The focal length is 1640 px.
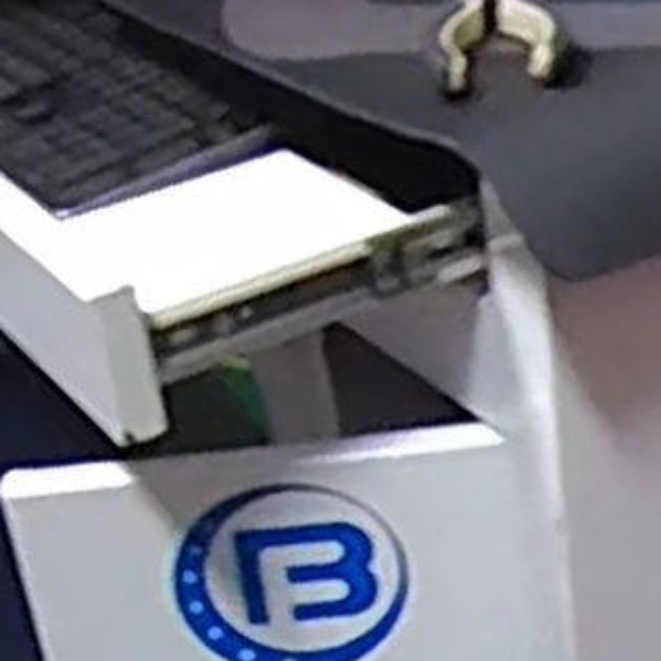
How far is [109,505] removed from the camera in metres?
0.688

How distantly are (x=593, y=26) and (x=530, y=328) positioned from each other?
0.417 ft

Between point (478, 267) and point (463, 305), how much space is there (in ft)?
0.057

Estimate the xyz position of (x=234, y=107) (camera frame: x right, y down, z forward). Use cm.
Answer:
(-4.3, -10.2, 76.5)

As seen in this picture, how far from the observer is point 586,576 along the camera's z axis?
0.714 metres

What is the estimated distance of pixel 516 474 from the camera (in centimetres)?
68.9

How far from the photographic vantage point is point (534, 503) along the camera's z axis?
0.691 metres

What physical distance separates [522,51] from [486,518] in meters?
0.195

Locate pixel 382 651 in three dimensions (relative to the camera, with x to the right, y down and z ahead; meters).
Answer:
(0.023, 0.143, 0.727)

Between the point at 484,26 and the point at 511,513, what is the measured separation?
8.26 inches

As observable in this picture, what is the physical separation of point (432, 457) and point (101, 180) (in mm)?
190

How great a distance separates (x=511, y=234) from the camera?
2.159 feet

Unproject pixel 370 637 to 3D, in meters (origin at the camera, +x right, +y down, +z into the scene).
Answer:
(0.017, 0.136, 0.723)

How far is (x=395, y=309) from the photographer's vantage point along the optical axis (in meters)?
0.652

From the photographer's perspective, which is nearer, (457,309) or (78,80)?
(457,309)

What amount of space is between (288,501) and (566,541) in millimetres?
117

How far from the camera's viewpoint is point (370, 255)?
2.109ft

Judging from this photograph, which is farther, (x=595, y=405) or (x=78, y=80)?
(x=78, y=80)

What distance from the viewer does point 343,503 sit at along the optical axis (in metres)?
0.691

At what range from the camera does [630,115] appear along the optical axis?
64.8 centimetres
